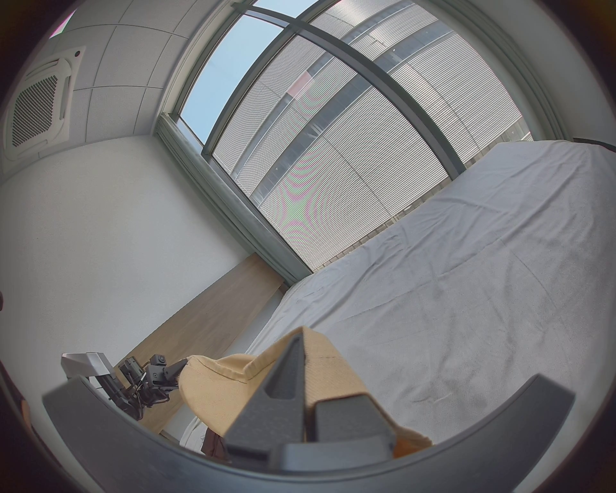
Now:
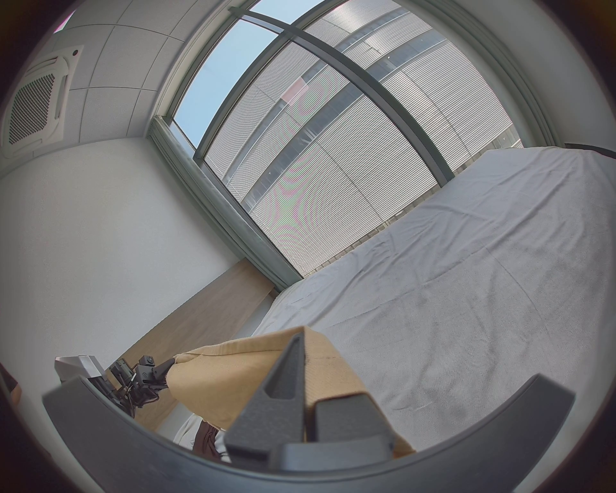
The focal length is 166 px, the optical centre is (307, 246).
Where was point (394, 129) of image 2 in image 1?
[404, 121]
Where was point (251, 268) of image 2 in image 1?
[261, 263]
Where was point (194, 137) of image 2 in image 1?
[201, 133]
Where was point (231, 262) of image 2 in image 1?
[241, 257]
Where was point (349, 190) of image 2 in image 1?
[359, 183]
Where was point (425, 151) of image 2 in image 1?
[436, 143]
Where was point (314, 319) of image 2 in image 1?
[327, 313]
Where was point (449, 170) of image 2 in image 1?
[460, 163]
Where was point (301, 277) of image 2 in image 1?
[311, 272]
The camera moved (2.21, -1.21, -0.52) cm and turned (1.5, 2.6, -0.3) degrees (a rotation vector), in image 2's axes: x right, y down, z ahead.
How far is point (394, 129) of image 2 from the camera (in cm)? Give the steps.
In image 1: (404, 121)
Lens distortion: too large to triangulate
Depth ≈ 89.6 cm
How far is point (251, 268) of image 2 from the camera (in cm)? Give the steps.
In image 1: (261, 263)
Lens distortion: small
With the camera's turn undone = (261, 263) rotated by (-1.5, -2.6, 0.3) degrees = (253, 267)
Disparity in x = 253 − 251 = 2 px, too small to triangulate
Depth ≈ 148.9 cm
